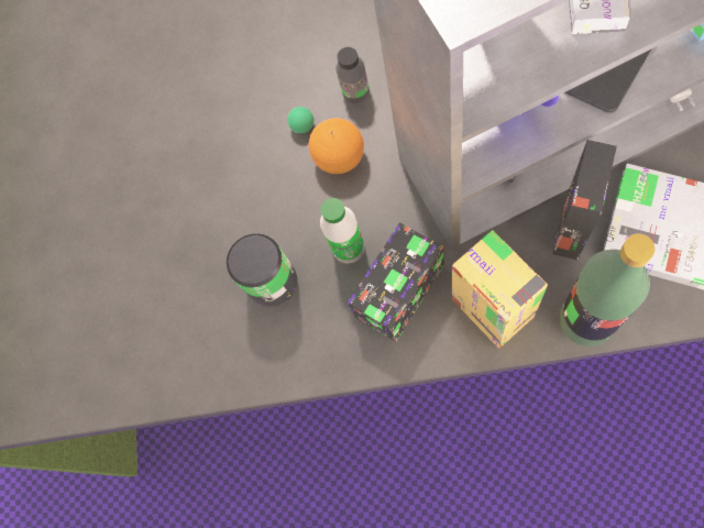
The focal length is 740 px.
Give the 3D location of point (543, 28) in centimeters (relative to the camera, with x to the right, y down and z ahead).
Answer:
(20.1, -24.7, 76.8)

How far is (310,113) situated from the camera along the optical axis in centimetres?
112.5

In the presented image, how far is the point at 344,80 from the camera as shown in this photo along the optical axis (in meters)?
1.096

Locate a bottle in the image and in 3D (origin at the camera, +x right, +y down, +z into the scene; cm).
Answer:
(352, 75), at (0.1, -27.5, 108.5)

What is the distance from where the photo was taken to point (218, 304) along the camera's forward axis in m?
1.082

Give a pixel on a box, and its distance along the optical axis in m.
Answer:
(397,282), 0.973 m

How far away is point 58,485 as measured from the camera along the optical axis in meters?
1.652

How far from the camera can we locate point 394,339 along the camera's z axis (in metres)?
1.017

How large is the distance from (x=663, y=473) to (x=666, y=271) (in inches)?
27.18

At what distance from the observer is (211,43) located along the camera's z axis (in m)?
1.221

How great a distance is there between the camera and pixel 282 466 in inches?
62.97

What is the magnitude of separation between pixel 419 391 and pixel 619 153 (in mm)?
743

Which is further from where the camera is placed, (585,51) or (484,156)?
(484,156)

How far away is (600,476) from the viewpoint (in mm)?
1506

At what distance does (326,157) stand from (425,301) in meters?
0.248

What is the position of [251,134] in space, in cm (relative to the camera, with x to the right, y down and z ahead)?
(-15.5, -20.0, 116.0)

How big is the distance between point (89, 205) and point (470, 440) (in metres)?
0.895

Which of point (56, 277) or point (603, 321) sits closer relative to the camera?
point (603, 321)

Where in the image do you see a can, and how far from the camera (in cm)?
(262, 270), 97.1 cm

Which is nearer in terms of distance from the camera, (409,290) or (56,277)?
(409,290)
